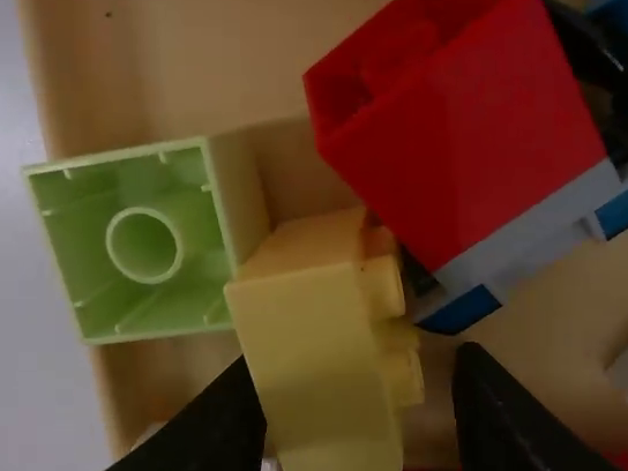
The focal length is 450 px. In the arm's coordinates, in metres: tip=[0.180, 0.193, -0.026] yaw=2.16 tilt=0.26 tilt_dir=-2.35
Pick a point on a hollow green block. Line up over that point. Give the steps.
Hollow green block: at (144, 246)
Spot straight below the gripper: (363, 372)
Offset right in the image: about -0.039 m
Offset up in the image: about 0.031 m
Image right, in the arm's axes = (cos(yaw), sin(yaw)) = (cos(2.16), sin(2.16)) = (-0.556, 0.831)
Image up, in the arm's axes = (-sin(yaw), cos(yaw)) = (-0.831, -0.556)
Move = offset right * image right + offset up * image up = -0.039 * (-0.556, 0.831) + 0.031 * (-0.831, -0.556) = (-0.004, -0.050) m
Goal = tip + move = (0.180, 0.193) + (-0.004, -0.050) = (0.176, 0.143) m
Distance to move = sqrt((-0.004)^2 + (-0.050)^2) = 0.050 m
Lined up before moving (within 0.02 m)? 0.050 >= 0.02, so no
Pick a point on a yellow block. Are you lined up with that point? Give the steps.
Yellow block: at (315, 354)
Spot straight below the gripper: (363, 372)
Offset right in the image: about -0.006 m
Offset up in the image: about 0.018 m
Image right, in the arm's axes = (cos(yaw), sin(yaw)) = (cos(2.16), sin(2.16)) = (-0.556, 0.831)
Image up, in the arm's axes = (-sin(yaw), cos(yaw)) = (-0.831, -0.556)
Move = offset right * image right + offset up * image up = -0.006 * (-0.556, 0.831) + 0.018 * (-0.831, -0.556) = (-0.012, -0.015) m
Goal = tip + move = (0.180, 0.193) + (-0.012, -0.015) = (0.168, 0.178) m
Distance to move = sqrt((-0.012)^2 + (-0.015)^2) = 0.019 m
Lined up (within 0.02 m)? 0.019 < 0.02, so yes
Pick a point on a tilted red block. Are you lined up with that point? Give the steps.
Tilted red block: at (478, 122)
Spot straight below the gripper: (363, 372)
Offset right in the image: about 0.017 m
Offset up in the image: about 0.052 m
Image right, in the arm's axes = (cos(yaw), sin(yaw)) = (cos(2.16), sin(2.16)) = (-0.556, 0.831)
Image up, in the arm's axes = (-sin(yaw), cos(yaw)) = (-0.831, -0.556)
Move = offset right * image right + offset up * image up = 0.017 * (-0.556, 0.831) + 0.052 * (-0.831, -0.556) = (-0.053, -0.015) m
Goal = tip + move = (0.180, 0.193) + (-0.053, -0.015) = (0.127, 0.178) m
Distance to move = sqrt((-0.053)^2 + (-0.015)^2) = 0.055 m
Lined up (within 0.02 m)? 0.055 >= 0.02, so no
